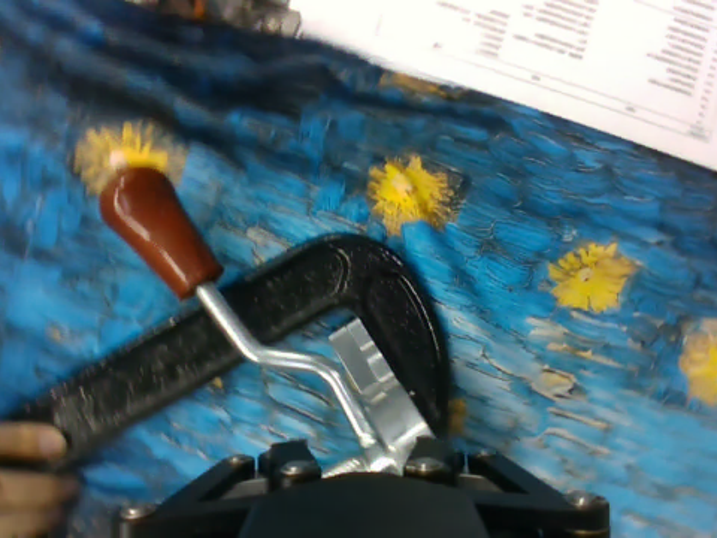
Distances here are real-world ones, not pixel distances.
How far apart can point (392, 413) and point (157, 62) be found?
0.24m

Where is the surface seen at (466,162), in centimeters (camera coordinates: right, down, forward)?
(6.6, -6.5, 40.6)

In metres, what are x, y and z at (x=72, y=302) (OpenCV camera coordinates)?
(-0.165, 0.019, 0.397)

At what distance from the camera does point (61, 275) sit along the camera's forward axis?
0.40 meters

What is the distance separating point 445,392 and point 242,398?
119 mm

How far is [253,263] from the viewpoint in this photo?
0.40 m

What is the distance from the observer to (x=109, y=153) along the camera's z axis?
402 mm

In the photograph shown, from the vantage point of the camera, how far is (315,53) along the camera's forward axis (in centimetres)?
40.2

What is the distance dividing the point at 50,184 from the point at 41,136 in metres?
0.03

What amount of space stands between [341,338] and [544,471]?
147mm

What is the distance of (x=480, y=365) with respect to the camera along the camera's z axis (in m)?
0.40

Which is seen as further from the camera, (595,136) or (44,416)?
(595,136)

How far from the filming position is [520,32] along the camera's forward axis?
410 mm

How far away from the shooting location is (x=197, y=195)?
0.40 meters

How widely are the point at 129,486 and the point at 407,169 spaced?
0.24 metres

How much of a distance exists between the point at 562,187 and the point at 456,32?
0.11m

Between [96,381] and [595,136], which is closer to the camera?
[96,381]

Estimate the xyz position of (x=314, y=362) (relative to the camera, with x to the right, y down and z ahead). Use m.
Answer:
(-0.023, 0.049, 0.355)

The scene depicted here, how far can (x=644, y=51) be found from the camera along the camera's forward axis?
412mm

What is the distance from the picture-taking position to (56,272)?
0.40 metres
